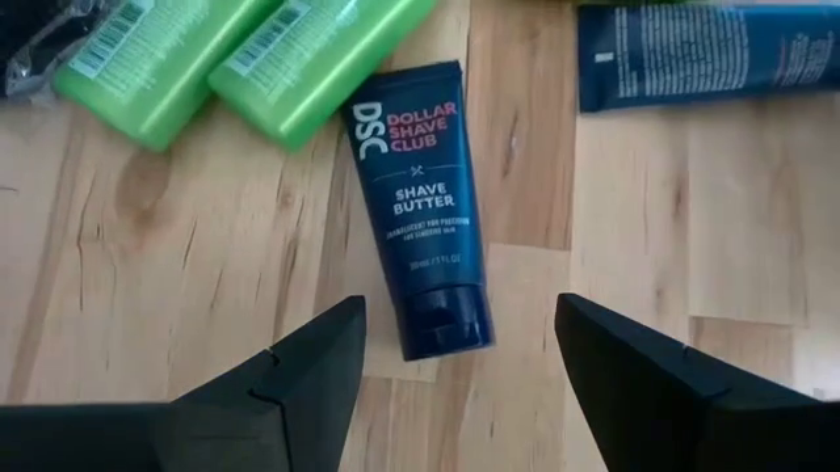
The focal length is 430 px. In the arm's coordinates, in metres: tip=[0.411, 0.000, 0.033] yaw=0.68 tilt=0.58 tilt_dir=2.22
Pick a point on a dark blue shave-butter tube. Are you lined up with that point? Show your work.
Dark blue shave-butter tube: pixel (420, 209)
Spot straight below the gripper: (465, 310)
Error right in the image ≈ -0.012 m
Error up in the image ≈ 0.031 m
Image right, in the arm's axes = (cos(yaw), sin(yaw)) = (cos(0.68), sin(0.68)) = (0.778, 0.629)
Image up, in the arm's axes = (-sin(yaw), cos(yaw)) = (-0.629, 0.778)
Move = error right × image right + error up × image up = -0.012 × (0.778, 0.629) + 0.031 × (-0.629, 0.778) = (-0.029, 0.017) m
Goal = tip + move = (0.411, 0.000) + (-0.029, 0.017) = (0.382, 0.017) m
Length of the move = √((-0.029)² + 0.017²) = 0.034 m
Lined up (within 0.02 m)? 0.034 ≥ 0.02, so no
